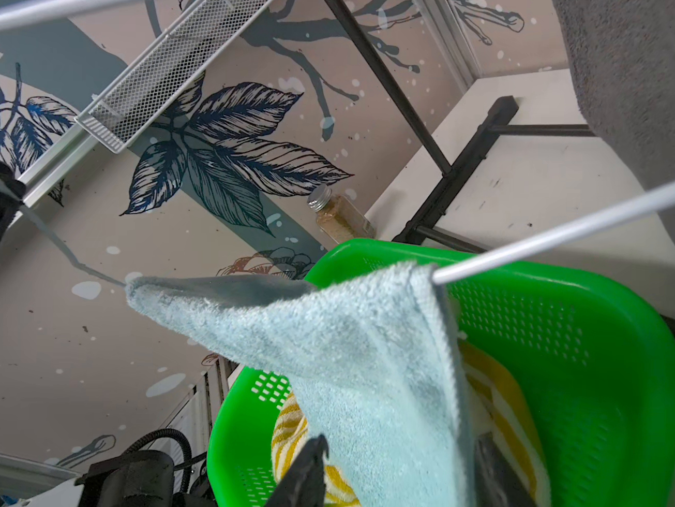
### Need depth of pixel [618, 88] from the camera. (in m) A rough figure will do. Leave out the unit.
0.24

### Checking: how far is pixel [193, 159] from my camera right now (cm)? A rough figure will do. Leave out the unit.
61

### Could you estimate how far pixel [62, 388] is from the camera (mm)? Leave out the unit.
649

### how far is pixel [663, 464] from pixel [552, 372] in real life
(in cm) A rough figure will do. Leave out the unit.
13

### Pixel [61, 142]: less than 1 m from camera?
yes

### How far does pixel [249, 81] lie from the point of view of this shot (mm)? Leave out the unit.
605

